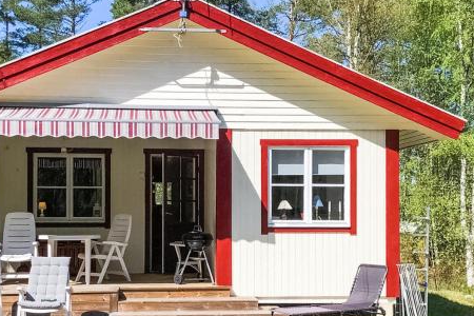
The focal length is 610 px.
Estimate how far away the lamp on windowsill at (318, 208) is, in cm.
946.1
